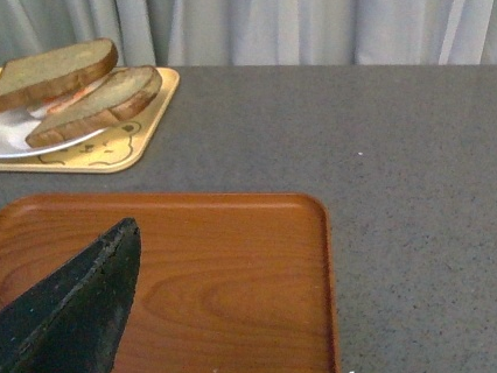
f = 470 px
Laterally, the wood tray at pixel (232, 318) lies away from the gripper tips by 5.4 centimeters left.
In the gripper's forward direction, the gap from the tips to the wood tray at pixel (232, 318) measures 15.1 centimeters.
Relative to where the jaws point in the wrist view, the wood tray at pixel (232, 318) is 22.4 centimeters down.
